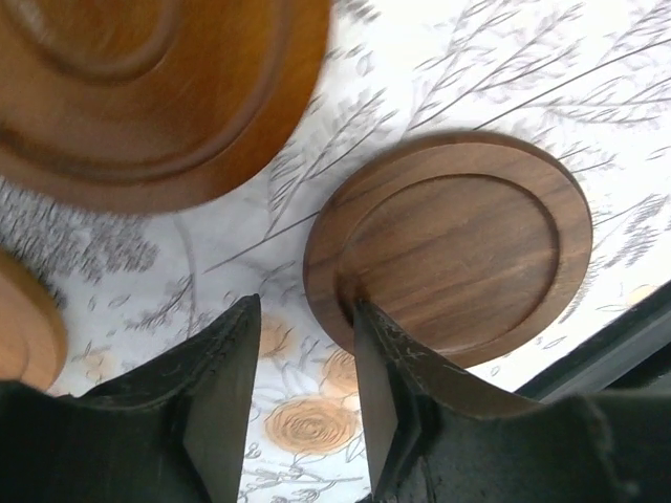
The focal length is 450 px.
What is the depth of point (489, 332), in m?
0.157
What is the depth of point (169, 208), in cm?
12.5
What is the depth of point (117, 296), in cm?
15.5
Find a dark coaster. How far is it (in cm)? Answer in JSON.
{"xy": [448, 246], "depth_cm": 13.8}
